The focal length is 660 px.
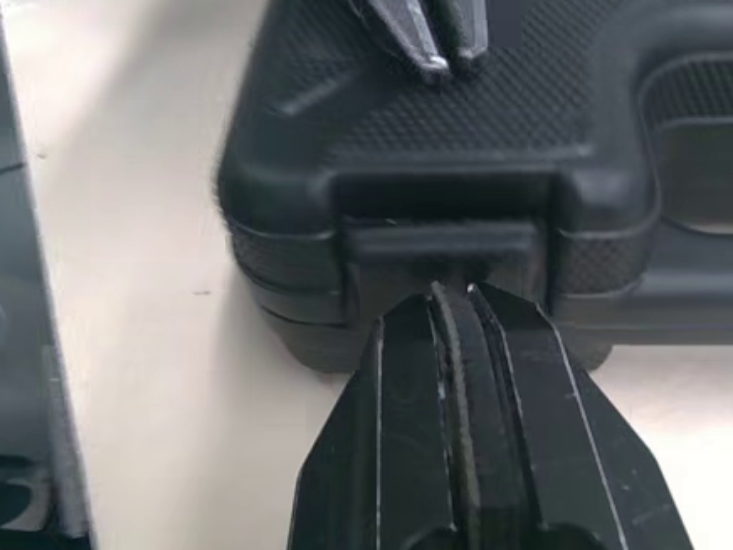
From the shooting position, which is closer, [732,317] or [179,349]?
[732,317]

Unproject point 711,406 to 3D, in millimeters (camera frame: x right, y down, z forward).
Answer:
(67, 26, 126)

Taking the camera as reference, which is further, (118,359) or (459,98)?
(118,359)

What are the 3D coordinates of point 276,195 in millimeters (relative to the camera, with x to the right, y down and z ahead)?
(-14, -12, 103)

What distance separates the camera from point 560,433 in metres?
0.06

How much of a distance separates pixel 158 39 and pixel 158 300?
0.11m

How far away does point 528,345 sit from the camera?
7.2 cm

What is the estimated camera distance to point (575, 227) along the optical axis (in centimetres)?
9.8

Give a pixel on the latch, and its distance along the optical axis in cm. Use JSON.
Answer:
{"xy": [439, 236], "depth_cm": 10.4}

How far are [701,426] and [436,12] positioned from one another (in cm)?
9.1

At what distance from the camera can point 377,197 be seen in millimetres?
103

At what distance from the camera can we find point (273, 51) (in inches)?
4.64

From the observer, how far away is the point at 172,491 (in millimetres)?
134

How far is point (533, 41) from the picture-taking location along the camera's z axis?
0.11 m

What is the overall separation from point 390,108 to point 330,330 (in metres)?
0.04

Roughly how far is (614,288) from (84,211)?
0.14 meters

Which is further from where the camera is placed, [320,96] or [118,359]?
[118,359]

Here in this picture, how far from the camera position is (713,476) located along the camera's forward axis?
0.12 meters
